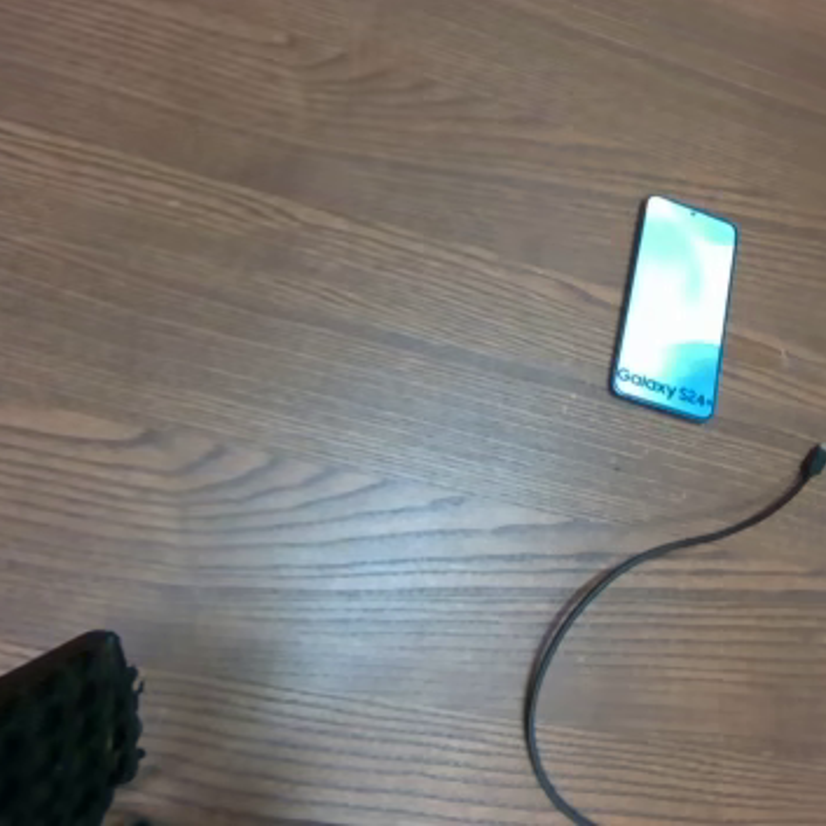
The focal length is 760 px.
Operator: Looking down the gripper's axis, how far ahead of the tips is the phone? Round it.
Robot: About 16 inches.
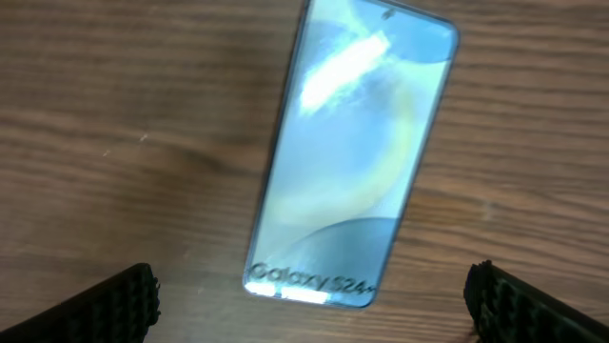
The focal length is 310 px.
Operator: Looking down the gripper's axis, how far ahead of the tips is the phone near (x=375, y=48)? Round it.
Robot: About 3 inches.
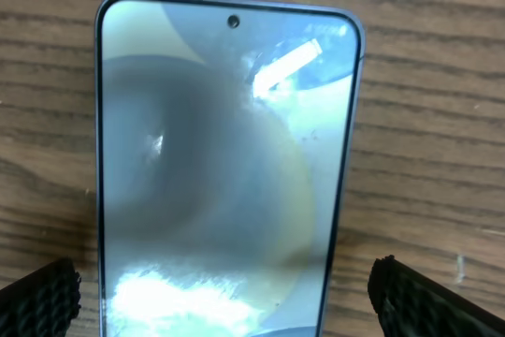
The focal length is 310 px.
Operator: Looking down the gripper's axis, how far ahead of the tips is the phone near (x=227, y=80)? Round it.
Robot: About 1 inch.
